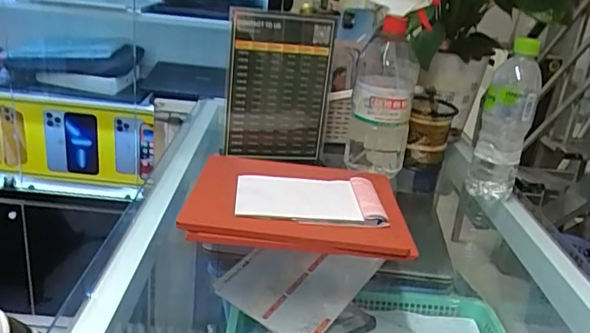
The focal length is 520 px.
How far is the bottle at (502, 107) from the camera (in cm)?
68.7
